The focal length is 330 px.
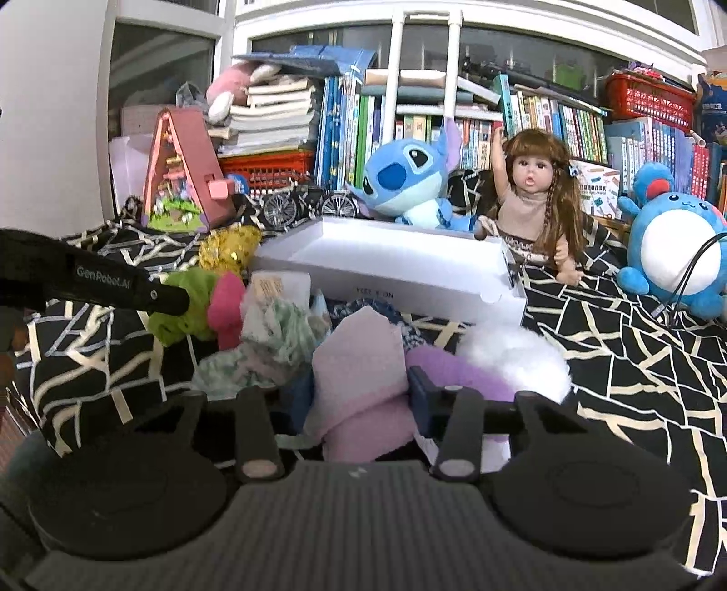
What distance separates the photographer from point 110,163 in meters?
0.555

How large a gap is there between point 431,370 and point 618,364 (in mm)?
218

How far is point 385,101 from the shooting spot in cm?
56.2

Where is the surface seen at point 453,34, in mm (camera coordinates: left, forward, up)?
(-174, 474, 468)

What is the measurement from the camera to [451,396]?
3.69 inches

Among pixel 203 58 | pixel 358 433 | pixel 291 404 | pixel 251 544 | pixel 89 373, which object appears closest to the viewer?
pixel 251 544

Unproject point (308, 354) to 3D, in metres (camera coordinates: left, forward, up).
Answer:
(0.026, 0.174, -0.034)

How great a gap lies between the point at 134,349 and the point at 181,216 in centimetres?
42.5

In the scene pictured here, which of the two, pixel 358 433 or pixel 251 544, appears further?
pixel 358 433

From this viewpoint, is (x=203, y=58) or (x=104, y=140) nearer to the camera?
(x=104, y=140)

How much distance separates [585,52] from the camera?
55.1cm

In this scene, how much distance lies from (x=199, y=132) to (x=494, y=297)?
2.020ft

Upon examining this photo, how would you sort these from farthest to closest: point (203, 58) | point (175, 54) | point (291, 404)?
1. point (203, 58)
2. point (175, 54)
3. point (291, 404)

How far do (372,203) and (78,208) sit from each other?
58.8 cm

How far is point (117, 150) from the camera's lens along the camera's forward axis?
561 mm

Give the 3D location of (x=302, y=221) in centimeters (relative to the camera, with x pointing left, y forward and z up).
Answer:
(11.0, 64.3, 13.2)

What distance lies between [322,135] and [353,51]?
1.058 ft

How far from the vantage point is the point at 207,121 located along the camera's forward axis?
0.601m

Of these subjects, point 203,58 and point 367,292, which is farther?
point 203,58

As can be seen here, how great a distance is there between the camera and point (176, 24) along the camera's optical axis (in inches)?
22.51

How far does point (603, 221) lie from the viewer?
20.04 inches

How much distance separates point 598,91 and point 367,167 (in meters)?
0.713

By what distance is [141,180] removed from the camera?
641 millimetres
